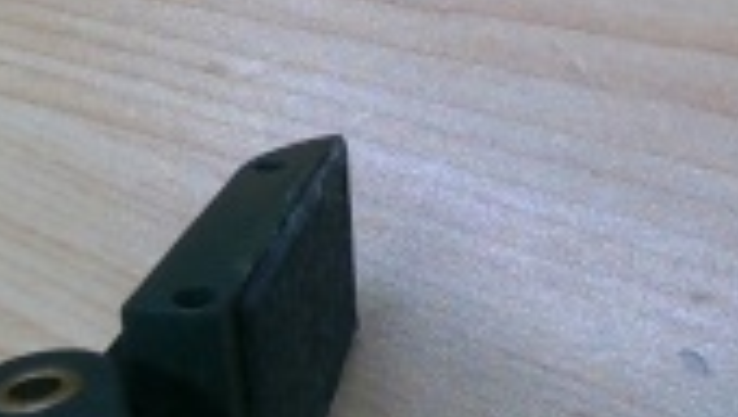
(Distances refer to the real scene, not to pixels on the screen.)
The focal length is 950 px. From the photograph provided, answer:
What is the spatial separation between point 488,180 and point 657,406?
33 millimetres

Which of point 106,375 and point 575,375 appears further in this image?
point 575,375

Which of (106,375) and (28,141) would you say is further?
(28,141)

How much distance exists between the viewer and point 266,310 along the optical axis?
0.221ft

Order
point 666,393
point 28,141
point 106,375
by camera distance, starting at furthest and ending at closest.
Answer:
point 28,141, point 666,393, point 106,375

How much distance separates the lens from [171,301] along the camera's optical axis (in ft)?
0.212

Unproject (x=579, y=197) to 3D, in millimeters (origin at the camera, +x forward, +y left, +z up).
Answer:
(110, -25, 1)

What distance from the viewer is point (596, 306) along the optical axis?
0.103 m

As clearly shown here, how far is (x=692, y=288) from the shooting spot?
0.335 ft

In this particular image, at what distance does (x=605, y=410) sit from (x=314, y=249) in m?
0.040

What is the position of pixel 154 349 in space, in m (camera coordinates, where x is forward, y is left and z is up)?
(0.064, 0.013, -0.009)

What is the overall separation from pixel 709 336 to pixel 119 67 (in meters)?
0.082

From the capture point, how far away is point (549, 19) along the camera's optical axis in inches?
4.80

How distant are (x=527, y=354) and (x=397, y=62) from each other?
0.139 ft

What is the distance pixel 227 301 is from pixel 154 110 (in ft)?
0.219

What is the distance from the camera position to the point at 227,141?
0.397 ft

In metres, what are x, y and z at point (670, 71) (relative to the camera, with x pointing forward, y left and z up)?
(0.115, -0.038, 0.017)

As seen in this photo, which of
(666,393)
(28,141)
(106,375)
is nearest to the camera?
(106,375)

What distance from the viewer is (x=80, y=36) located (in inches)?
5.20

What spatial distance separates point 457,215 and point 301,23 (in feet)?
0.117

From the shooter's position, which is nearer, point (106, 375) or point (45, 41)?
point (106, 375)

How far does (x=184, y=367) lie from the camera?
0.210 feet

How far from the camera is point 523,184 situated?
4.39 inches
